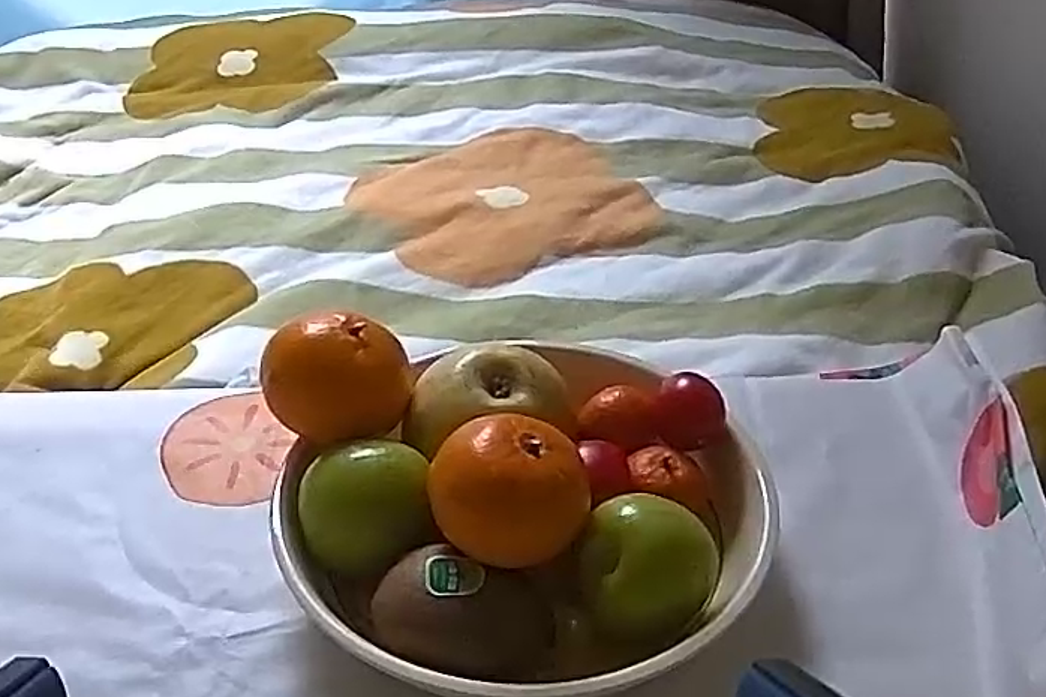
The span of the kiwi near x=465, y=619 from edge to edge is 4 centimetres.
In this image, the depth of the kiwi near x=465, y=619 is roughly 39 centimetres.
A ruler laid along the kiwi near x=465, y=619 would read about 7 centimetres.
